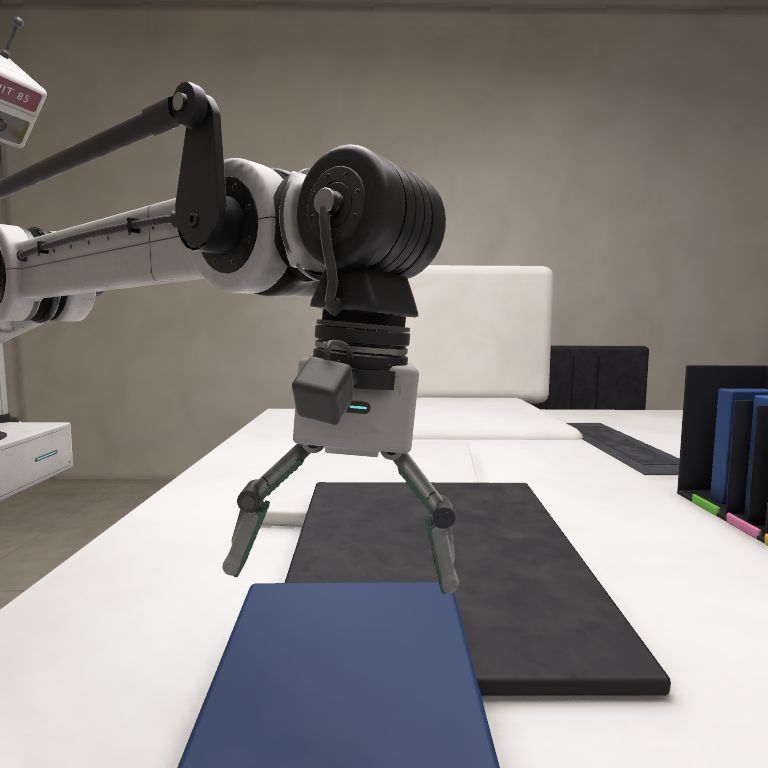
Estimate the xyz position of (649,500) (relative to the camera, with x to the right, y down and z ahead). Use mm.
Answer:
(513, 225, 1015)

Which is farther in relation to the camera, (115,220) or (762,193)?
(762,193)

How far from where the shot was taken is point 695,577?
2.315 ft

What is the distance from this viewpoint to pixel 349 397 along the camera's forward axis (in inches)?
10.61

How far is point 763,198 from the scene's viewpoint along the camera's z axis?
11.088 feet

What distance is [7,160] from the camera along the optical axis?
10.910ft

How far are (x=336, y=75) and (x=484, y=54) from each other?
36.66 inches

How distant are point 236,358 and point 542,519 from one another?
2.970 metres

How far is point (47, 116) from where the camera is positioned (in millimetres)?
3297

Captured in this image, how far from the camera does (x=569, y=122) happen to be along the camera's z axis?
10.891 ft

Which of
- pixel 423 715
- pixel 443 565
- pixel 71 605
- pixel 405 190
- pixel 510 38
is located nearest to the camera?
pixel 405 190

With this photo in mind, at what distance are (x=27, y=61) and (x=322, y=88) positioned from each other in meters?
1.834

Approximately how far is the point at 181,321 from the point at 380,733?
3.407 metres

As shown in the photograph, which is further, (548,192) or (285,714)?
(548,192)

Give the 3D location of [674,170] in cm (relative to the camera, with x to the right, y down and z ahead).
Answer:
(185.7, -136.5, 335.7)

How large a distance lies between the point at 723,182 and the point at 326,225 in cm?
396.5

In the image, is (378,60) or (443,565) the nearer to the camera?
(443,565)

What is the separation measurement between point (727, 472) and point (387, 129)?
9.880ft

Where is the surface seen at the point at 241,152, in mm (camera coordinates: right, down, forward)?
(-903, -1467, 3328)

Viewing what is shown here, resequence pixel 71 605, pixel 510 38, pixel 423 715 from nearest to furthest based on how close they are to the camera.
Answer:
pixel 423 715 → pixel 71 605 → pixel 510 38

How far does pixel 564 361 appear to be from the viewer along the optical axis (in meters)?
2.714

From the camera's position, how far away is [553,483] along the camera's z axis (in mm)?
1121

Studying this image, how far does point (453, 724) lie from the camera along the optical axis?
0.387 m
